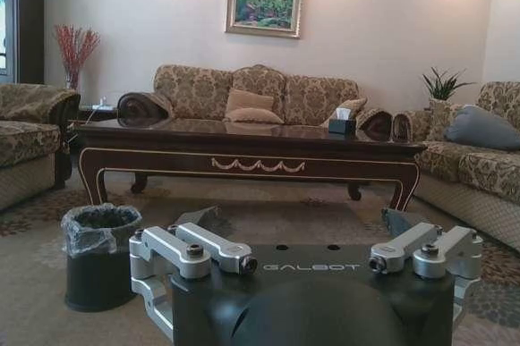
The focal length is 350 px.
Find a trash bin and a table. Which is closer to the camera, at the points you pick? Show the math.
Trash bin: at (99, 253), depth ≈ 104.8 cm
Table: at (251, 156), depth ≈ 171.9 cm
Comparison: 104.8 < 171.9
Closer: trash bin
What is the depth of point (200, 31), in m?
3.704
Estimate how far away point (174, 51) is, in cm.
369.3
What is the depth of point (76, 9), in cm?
354.2
